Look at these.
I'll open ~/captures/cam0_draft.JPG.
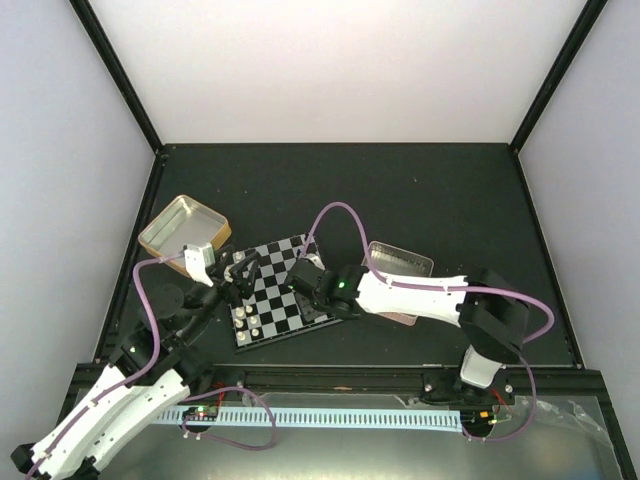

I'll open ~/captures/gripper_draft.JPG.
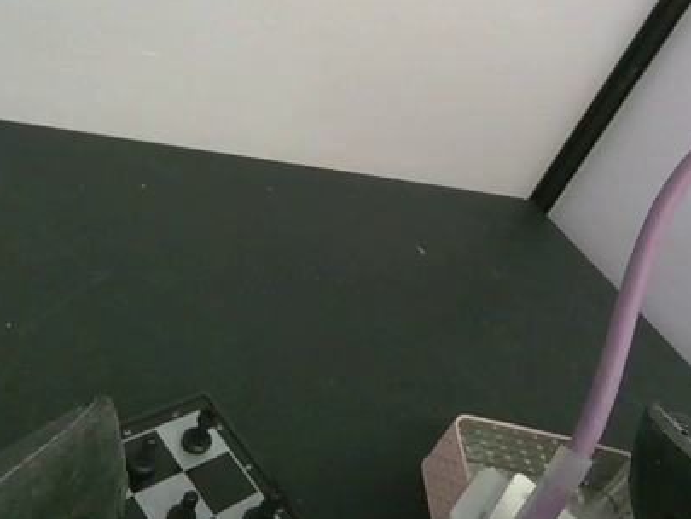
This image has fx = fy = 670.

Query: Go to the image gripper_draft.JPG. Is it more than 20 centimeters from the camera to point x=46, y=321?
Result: yes
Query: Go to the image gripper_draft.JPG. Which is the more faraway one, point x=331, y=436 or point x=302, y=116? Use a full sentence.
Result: Measured from the camera, the farther of point x=331, y=436 and point x=302, y=116 is point x=302, y=116.
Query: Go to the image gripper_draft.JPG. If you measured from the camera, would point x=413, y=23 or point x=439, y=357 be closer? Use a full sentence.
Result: Comparing how far point x=413, y=23 and point x=439, y=357 are from the camera, the nearer is point x=439, y=357.
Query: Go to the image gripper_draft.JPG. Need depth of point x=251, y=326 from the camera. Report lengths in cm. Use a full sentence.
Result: The distance from the camera to point x=251, y=326 is 53.1 centimeters.
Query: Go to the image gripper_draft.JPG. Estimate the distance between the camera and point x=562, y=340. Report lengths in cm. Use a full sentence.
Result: The camera depth at point x=562, y=340 is 71.0 centimeters.
